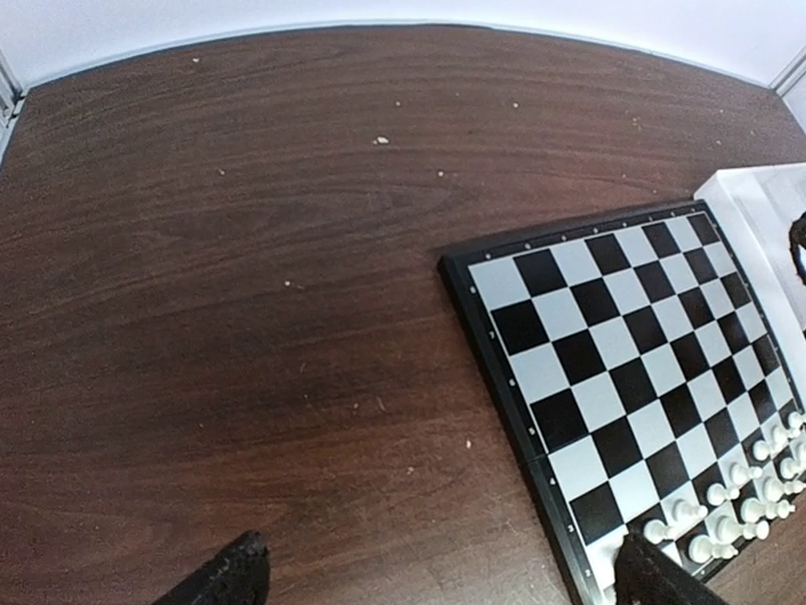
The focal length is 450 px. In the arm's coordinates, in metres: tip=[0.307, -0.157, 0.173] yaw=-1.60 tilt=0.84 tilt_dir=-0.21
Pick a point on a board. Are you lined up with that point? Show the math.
Board: pixel (623, 343)
Going straight down, the gripper lands at: (388, 529)
Error right in the picture ≈ 0.157 m
Error up in the picture ≈ 0.118 m
Picture right, in the arm's axes = (cos(yaw), sin(yaw)) = (cos(-1.60), sin(-1.60)) = (-0.029, -1.000)
Picture up, in the arm's axes = (-sin(yaw), cos(yaw)) = (1.000, -0.029)
Move = error right × picture right + error up × picture up = 0.157 × (-0.029, -1.000) + 0.118 × (1.000, -0.029) = (0.113, -0.160) m
Goal = tip + move = (0.307, -0.157) + (0.113, -0.160) = (0.420, -0.317) m
Length of the move = √(0.113² + (-0.160)²) = 0.196 m
Lined up (within 0.02 m)? 0.196 ≥ 0.02, so no
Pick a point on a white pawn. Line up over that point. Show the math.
White pawn: pixel (715, 496)
Going straight down, the gripper lands at: (388, 529)
Error right in the picture ≈ 0.227 m
Error up in the picture ≈ 0.007 m
Picture right, in the arm's axes = (cos(yaw), sin(yaw)) = (cos(-1.60), sin(-1.60)) = (-0.029, -1.000)
Picture up, in the arm's axes = (-sin(yaw), cos(yaw)) = (1.000, -0.029)
Move = error right × picture right + error up × picture up = 0.227 × (-0.029, -1.000) + 0.007 × (1.000, -0.029) = (0.000, -0.227) m
Goal = tip + move = (0.307, -0.157) + (0.000, -0.227) = (0.307, -0.384) m
Length of the move = √(0.000² + (-0.227)²) = 0.227 m
Lined up before moving (within 0.02 m)? 0.227 ≥ 0.02, so no
